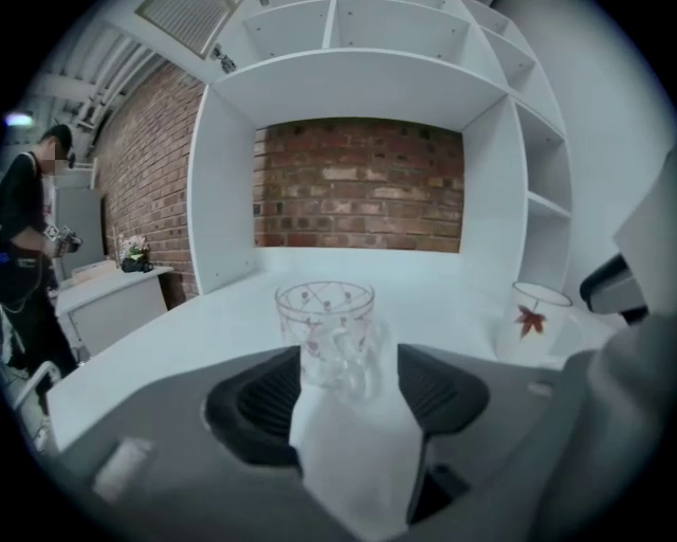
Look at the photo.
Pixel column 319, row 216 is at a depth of 54.9 centimetres.
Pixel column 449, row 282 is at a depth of 43.7 centimetres.
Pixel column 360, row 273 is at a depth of 50.3 centimetres.
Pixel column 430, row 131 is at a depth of 44.3 centimetres.
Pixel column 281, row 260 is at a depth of 51.0 centimetres.
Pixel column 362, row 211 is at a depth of 53.8 centimetres.
